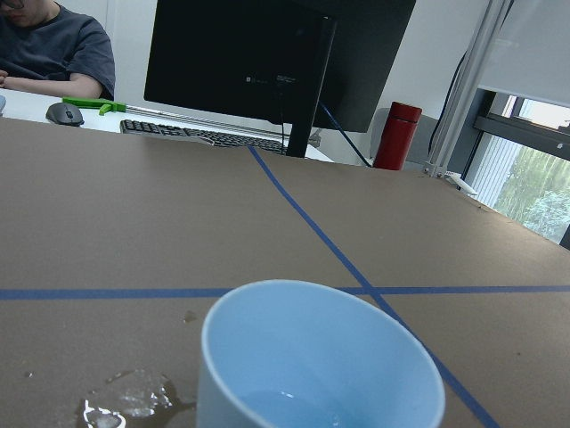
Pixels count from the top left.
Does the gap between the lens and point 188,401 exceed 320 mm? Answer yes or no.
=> no
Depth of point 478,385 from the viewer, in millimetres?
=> 268 mm
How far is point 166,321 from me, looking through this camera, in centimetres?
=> 25.5 cm
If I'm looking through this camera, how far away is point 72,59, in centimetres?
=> 133.5 cm
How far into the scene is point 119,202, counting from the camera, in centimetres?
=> 39.4 cm
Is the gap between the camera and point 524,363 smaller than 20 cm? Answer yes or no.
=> no
